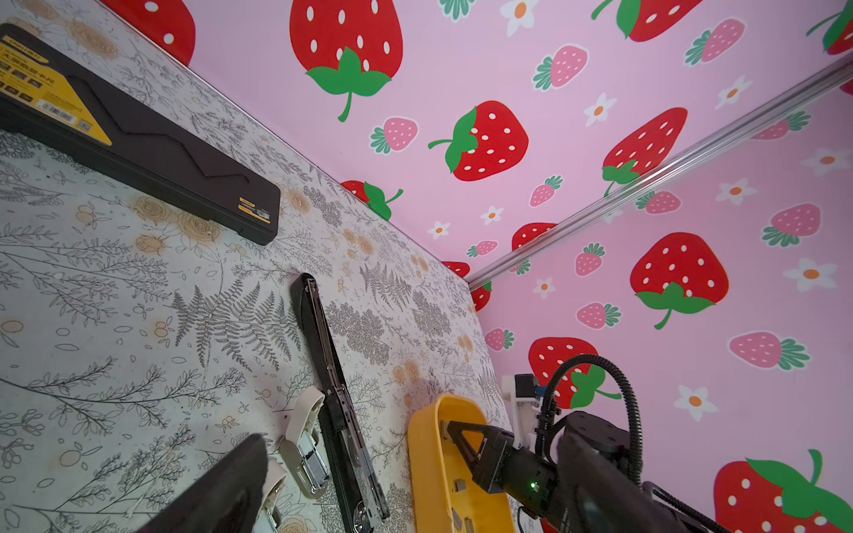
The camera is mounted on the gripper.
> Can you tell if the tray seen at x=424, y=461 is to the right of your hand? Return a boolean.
True
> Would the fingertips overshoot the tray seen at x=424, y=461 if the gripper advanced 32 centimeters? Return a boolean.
True
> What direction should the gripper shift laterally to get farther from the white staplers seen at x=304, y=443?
Right.
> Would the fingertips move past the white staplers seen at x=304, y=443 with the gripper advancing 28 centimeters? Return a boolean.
True
